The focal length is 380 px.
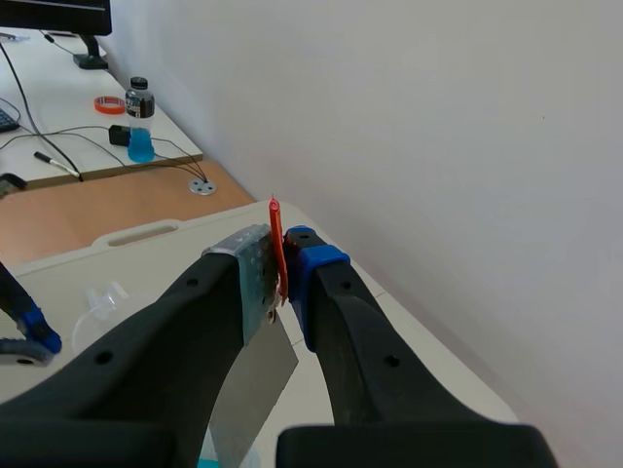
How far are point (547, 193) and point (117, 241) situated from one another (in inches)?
24.47

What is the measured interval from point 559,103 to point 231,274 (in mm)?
551

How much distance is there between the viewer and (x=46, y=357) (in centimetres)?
23.1

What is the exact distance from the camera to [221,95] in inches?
41.07

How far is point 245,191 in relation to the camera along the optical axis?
1.09 m

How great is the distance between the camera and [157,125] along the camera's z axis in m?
1.22

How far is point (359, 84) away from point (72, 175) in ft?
2.42

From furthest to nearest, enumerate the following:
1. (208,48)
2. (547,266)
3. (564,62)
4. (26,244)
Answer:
(208,48), (26,244), (547,266), (564,62)

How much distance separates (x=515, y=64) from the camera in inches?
20.35

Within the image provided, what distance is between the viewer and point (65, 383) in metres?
0.06

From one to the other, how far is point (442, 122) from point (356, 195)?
0.24 meters

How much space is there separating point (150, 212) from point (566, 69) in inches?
34.19

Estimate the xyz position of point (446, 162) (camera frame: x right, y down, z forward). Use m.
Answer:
(0.214, -0.116, 0.629)

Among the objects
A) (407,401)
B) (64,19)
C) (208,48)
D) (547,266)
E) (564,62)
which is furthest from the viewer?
(64,19)

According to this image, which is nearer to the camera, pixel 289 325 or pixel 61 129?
pixel 289 325

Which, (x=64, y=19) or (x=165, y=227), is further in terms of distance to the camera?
(x=64, y=19)

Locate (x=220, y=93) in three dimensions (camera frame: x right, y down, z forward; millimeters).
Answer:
(-265, -382, 1044)

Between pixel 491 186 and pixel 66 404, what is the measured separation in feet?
2.04

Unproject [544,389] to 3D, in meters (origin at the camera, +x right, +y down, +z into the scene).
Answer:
(0.372, 0.257, 0.614)

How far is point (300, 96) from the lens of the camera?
32.58 inches

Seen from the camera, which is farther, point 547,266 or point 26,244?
point 26,244

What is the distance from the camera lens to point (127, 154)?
1059 mm

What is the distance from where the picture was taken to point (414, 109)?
0.64 m
